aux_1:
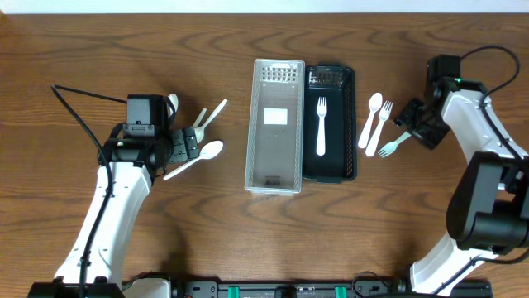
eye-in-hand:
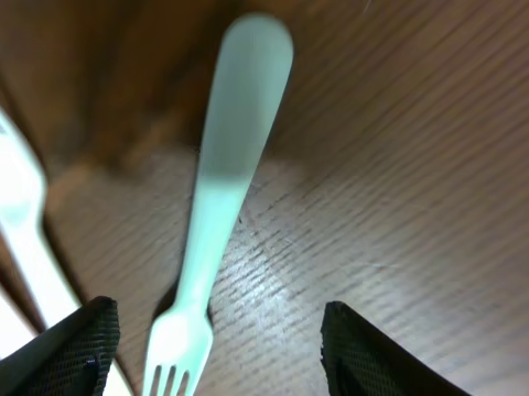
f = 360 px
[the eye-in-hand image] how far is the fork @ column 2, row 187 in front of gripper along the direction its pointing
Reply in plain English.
The fork @ column 2, row 187 is 5.0 cm ahead.
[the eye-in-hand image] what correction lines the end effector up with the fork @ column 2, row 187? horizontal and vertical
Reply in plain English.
Jog 8.1 cm left and 1.9 cm up.
